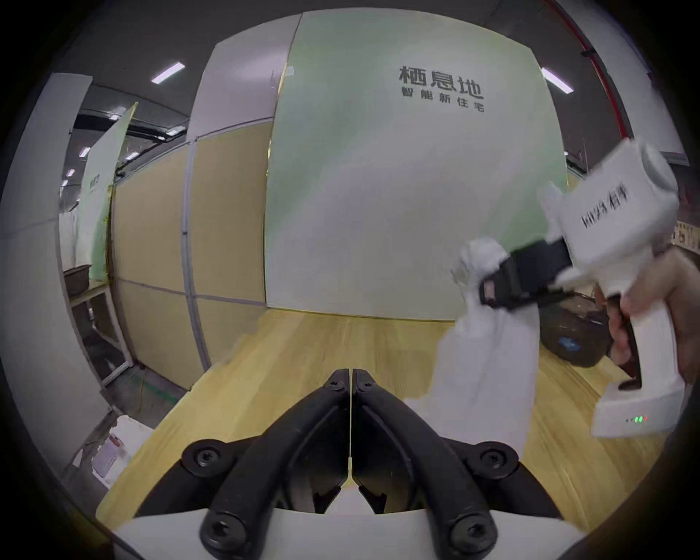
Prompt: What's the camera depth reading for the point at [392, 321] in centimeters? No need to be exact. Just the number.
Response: 63

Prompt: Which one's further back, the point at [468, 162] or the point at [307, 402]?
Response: point at [468, 162]

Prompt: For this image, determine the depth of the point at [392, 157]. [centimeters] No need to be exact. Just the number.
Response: 54

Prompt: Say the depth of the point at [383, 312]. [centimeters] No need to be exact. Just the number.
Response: 65

